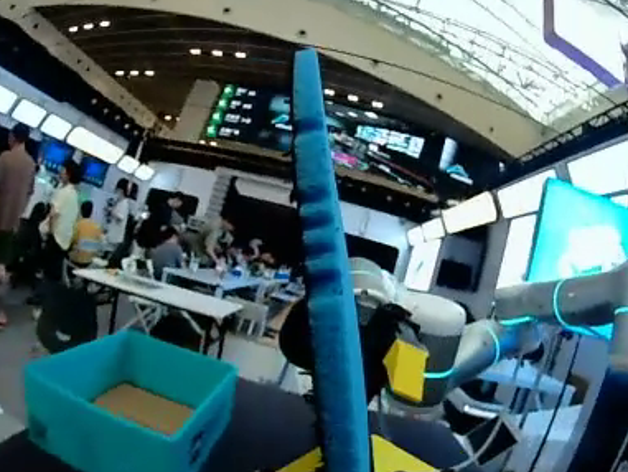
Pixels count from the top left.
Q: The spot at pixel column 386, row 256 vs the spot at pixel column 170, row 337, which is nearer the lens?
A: spot at pixel column 170, row 337
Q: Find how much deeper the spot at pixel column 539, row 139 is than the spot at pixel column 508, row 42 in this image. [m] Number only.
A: 1.19
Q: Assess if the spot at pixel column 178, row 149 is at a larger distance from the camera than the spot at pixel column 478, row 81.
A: yep
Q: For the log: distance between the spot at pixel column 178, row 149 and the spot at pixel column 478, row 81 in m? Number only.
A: 6.26
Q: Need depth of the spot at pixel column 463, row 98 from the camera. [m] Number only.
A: 5.47
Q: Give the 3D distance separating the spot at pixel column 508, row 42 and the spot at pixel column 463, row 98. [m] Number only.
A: 1.47
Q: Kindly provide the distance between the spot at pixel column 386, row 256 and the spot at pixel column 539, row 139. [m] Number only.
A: 3.78
